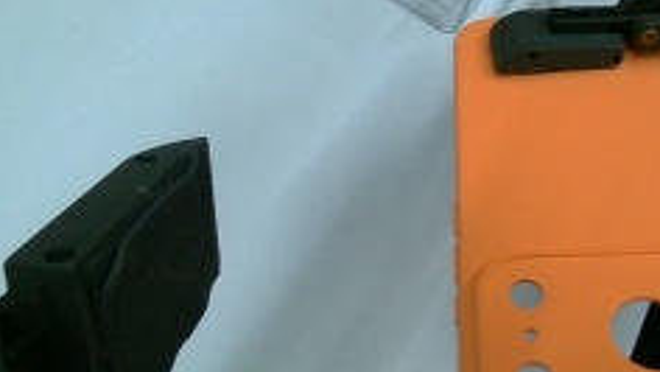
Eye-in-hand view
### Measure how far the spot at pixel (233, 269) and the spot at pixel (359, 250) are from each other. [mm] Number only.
54

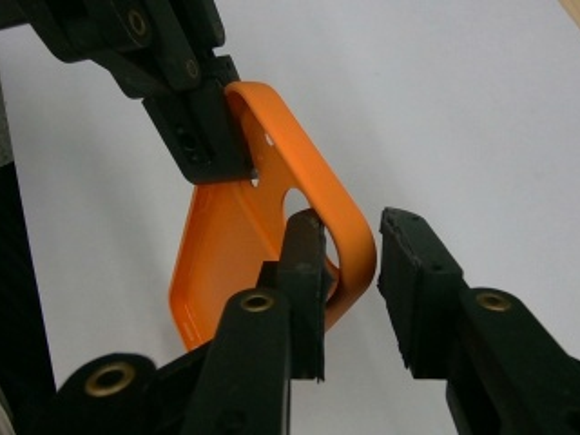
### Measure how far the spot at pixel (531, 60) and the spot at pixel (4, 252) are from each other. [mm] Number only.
484

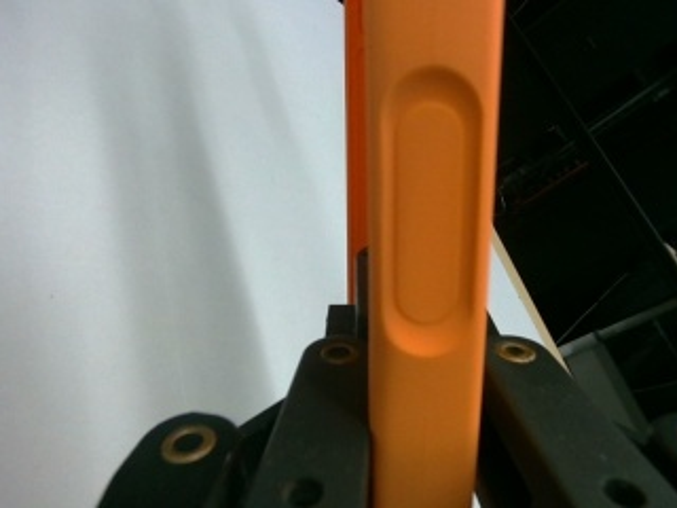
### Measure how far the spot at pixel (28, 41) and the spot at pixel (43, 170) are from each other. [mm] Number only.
72

